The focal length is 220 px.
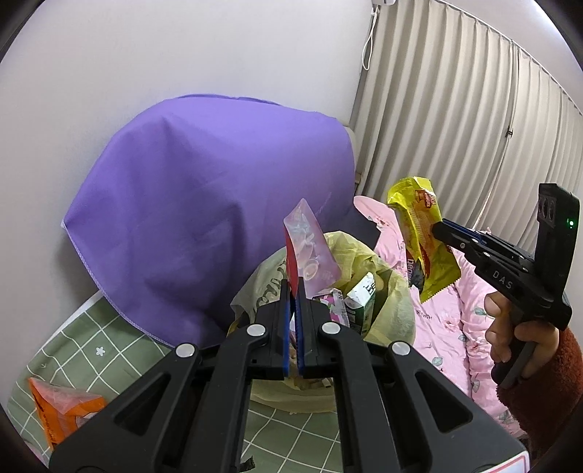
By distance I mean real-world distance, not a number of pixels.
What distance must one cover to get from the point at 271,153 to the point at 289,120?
0.17 meters

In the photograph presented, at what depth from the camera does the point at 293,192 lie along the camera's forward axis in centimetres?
40.6

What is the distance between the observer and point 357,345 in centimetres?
6.8

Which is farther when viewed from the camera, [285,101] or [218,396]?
[285,101]

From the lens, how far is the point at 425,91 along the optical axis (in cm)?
122.5

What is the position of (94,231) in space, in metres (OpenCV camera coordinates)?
(-0.186, -0.002, 0.157)

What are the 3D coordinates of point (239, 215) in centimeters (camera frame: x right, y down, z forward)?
(-5.9, -2.3, 27.8)

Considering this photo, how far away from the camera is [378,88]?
54.41 inches

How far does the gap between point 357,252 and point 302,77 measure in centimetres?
55.3

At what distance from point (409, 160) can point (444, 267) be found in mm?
1745

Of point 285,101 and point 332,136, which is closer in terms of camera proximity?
point 285,101

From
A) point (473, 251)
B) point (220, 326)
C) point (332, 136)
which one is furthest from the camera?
point (332, 136)

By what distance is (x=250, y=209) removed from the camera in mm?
290

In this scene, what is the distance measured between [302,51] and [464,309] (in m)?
1.21

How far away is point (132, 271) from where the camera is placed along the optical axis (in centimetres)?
20.4

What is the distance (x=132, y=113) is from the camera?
188mm

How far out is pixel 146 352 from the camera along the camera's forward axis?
0.660ft

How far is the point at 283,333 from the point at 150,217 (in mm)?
208

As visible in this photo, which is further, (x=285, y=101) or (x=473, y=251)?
(x=285, y=101)

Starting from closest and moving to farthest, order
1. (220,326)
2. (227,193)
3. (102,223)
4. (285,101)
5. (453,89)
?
(102,223)
(227,193)
(220,326)
(285,101)
(453,89)

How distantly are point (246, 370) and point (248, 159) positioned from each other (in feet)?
0.90

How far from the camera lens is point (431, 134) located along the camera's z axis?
54.73 inches

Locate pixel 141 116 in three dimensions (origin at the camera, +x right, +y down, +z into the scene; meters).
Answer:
(-0.157, -0.127, 0.181)
